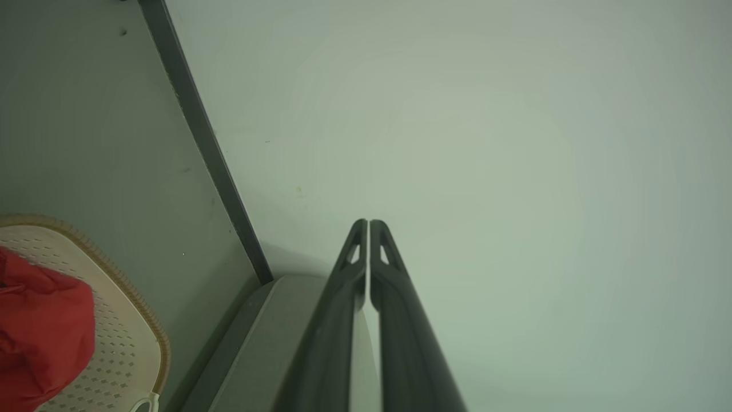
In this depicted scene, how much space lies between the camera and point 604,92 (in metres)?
0.331
